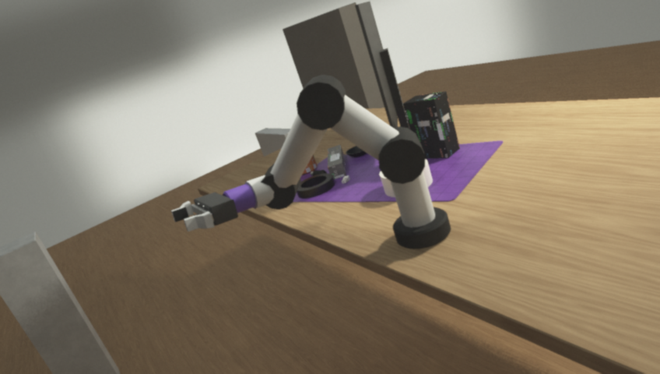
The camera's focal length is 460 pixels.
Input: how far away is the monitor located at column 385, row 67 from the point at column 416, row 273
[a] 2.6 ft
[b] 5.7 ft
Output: [a] 2.6 ft
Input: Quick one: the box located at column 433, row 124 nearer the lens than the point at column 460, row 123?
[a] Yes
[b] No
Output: [a] Yes
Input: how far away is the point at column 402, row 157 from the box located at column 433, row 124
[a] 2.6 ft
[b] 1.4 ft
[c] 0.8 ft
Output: [b] 1.4 ft
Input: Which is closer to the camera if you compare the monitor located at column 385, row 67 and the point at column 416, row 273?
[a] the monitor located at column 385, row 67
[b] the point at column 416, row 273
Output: [b] the point at column 416, row 273
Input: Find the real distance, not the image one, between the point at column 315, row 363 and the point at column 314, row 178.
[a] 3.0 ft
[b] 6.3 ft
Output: [a] 3.0 ft
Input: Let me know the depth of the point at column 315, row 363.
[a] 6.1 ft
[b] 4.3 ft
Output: [a] 6.1 ft
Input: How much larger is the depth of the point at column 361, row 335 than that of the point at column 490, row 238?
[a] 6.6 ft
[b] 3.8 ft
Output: [b] 3.8 ft
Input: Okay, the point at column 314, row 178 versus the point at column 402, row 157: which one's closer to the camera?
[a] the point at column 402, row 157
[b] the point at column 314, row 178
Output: [a] the point at column 402, row 157
